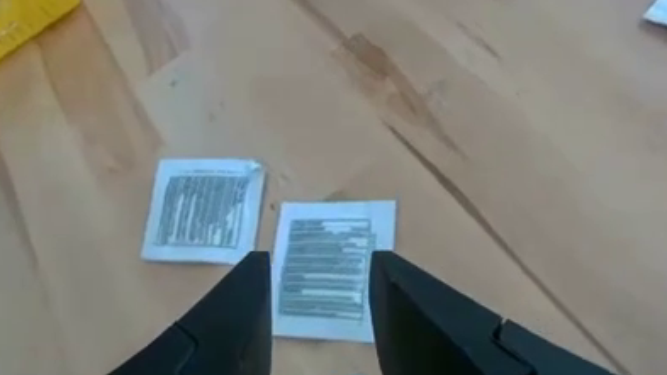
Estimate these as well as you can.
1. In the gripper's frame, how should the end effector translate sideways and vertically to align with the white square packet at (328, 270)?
8 mm right; 52 mm down.
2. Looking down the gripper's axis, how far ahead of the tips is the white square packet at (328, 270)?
98 mm.
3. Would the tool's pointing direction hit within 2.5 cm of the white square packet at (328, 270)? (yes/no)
no
